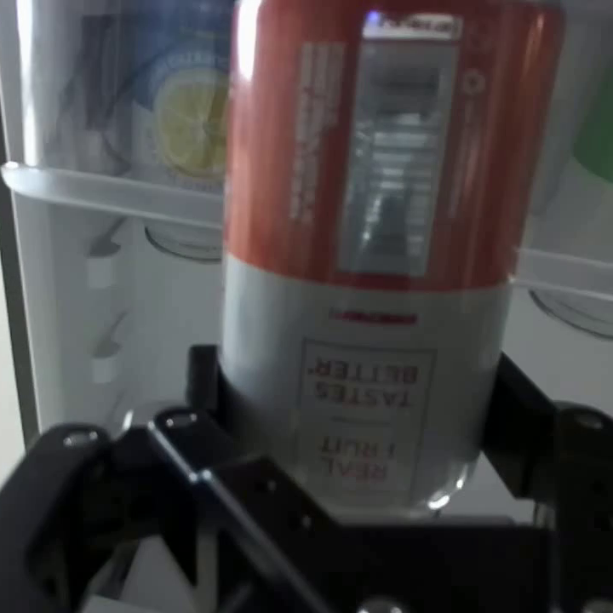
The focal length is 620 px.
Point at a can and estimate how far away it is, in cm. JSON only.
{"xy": [392, 88], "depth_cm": 10.9}
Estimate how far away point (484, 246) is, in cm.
12.1
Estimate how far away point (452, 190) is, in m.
0.115
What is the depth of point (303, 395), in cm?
12.8
